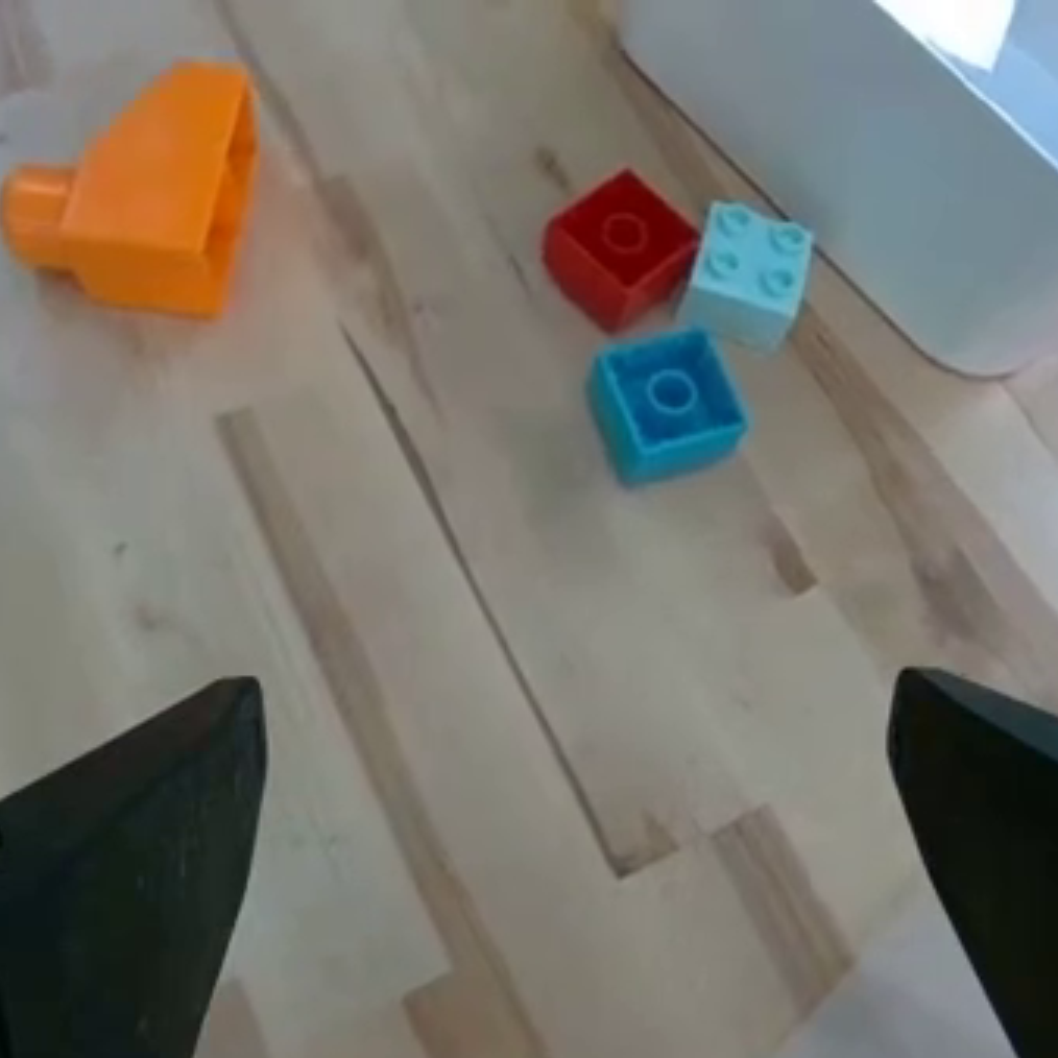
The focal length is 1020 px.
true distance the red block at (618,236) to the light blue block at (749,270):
3.9 cm
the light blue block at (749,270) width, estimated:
3.1 cm
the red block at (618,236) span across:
3.7 cm
